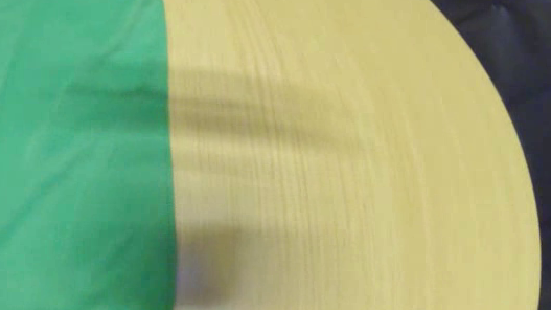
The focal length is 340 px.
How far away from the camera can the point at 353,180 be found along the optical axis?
6.99 inches

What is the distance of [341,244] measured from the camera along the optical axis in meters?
0.159

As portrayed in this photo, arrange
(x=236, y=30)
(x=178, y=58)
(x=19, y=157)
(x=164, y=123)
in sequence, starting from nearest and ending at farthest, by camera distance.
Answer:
1. (x=19, y=157)
2. (x=164, y=123)
3. (x=178, y=58)
4. (x=236, y=30)

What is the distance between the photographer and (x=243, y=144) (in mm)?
160

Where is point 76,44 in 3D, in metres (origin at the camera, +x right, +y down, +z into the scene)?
(-0.097, -0.076, 0.153)

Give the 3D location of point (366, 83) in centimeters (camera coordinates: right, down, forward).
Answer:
(6.5, -5.7, 22.0)

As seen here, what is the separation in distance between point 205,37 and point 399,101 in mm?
136

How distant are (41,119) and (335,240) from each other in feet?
0.502

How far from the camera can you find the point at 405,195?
19.0cm

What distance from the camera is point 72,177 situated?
12.1cm

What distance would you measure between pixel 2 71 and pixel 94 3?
0.079 meters

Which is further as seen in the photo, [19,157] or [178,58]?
[178,58]

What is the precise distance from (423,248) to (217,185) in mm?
130

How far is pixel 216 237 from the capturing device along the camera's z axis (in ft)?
0.445

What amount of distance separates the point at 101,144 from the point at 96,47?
0.226 ft

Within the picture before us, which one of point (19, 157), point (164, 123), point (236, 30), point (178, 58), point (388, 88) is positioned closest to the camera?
point (19, 157)

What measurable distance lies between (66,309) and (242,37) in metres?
0.191

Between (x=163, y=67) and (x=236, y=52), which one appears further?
(x=236, y=52)

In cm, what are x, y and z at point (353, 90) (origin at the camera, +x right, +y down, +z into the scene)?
(5.3, -4.8, 21.1)

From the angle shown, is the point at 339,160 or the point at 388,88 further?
the point at 388,88

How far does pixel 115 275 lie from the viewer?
11.1cm

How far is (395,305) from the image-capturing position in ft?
0.524

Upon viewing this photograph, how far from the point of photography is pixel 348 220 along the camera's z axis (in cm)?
16.6
